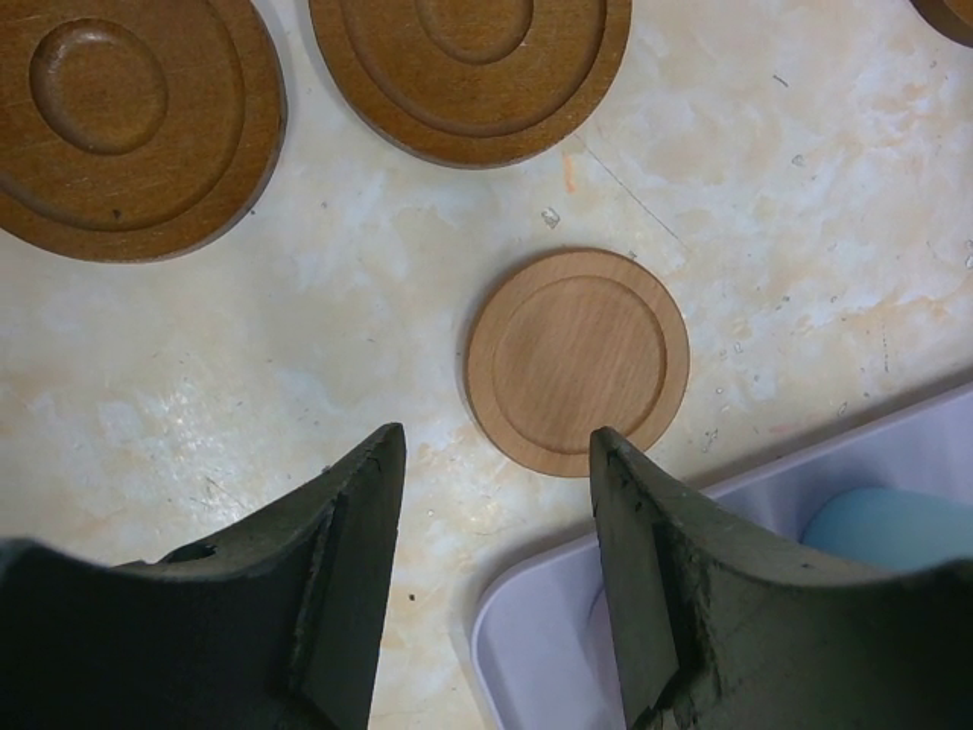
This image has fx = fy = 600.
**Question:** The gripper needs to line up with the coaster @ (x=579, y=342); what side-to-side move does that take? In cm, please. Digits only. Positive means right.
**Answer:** 3

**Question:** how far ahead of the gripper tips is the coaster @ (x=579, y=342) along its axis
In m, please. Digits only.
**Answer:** 0.07

